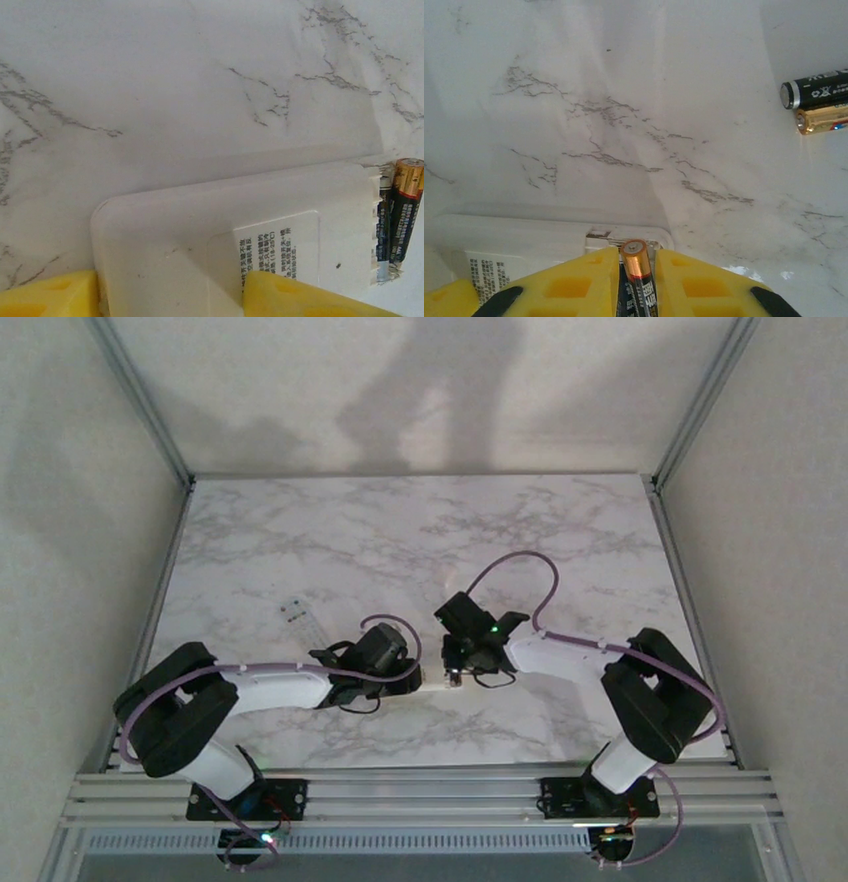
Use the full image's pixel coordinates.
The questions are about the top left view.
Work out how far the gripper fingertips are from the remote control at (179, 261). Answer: 1.5 centimetres
